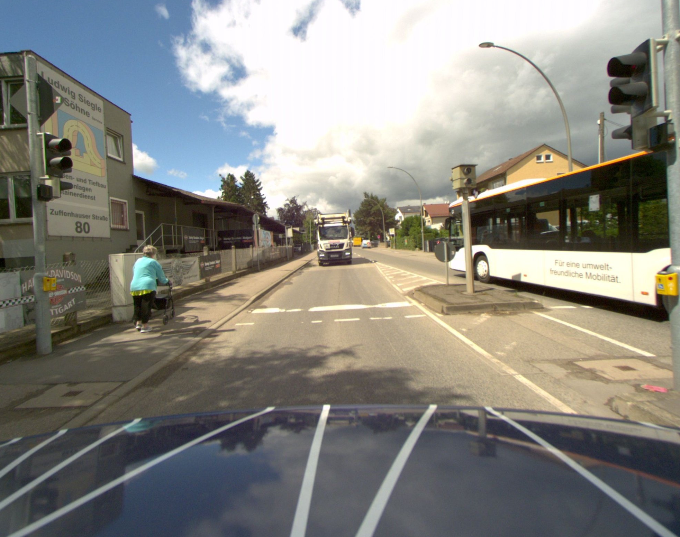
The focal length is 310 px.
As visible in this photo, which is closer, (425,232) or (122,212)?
(122,212)

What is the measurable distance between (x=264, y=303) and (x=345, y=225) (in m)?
13.6

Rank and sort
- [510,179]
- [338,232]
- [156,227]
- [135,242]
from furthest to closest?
[510,179] → [338,232] → [156,227] → [135,242]

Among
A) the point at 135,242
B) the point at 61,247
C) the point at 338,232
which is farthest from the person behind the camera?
the point at 338,232

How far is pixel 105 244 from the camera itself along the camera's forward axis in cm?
1307

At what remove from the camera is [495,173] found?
42.2 m

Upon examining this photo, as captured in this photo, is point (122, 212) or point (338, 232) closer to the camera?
point (122, 212)

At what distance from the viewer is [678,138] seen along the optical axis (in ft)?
8.92

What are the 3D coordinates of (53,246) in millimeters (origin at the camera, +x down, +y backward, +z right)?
(-786, -10620, -10076)

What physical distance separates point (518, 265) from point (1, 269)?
16692mm

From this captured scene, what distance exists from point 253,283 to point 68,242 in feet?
22.5

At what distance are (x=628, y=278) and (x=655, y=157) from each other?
3.82 meters

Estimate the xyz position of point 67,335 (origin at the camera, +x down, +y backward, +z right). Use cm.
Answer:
(113, -524, -464)

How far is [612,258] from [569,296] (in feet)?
5.11

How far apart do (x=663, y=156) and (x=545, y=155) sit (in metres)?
45.1

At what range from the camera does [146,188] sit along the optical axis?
52.5ft

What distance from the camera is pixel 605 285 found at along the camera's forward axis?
6140 mm

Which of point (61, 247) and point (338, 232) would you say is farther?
point (338, 232)

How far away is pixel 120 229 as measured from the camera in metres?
14.1

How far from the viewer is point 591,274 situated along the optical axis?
6360mm

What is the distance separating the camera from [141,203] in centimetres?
1636

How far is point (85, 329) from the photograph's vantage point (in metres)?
5.64

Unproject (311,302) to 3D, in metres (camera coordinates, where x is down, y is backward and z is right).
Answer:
(0.96, -9.34, -0.88)
